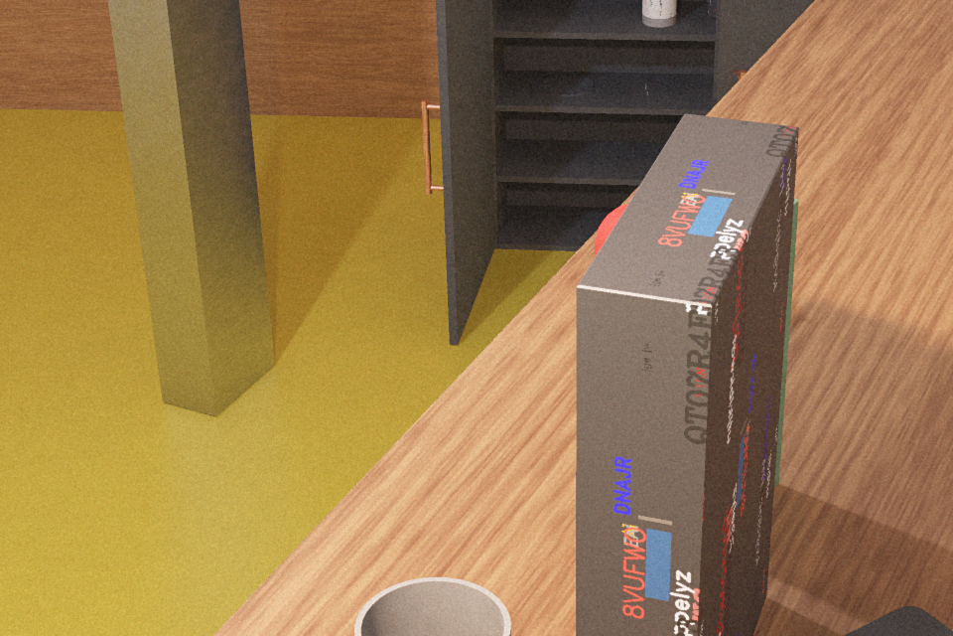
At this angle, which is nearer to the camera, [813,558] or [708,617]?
[708,617]

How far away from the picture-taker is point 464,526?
1085mm

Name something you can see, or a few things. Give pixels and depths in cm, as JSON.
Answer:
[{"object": "box", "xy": [684, 388], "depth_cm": 74.9}]

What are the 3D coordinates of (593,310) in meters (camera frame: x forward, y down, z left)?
(0.745, -0.003, -0.048)

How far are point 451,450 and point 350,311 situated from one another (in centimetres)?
191.3

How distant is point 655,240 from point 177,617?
1716mm

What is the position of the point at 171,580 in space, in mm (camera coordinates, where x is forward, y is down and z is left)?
(2435, 356, 414)

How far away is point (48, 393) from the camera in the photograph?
2.86 metres

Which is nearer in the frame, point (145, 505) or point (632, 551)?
point (632, 551)

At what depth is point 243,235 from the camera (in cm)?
273.9

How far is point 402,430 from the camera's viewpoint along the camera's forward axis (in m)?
2.74

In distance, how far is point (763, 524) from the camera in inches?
37.96

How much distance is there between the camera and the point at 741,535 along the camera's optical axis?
2.926ft

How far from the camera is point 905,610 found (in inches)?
39.10

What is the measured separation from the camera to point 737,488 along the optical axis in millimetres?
858

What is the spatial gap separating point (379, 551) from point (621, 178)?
6.999 feet

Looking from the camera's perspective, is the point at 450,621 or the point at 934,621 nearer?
the point at 450,621

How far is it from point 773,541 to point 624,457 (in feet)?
1.04
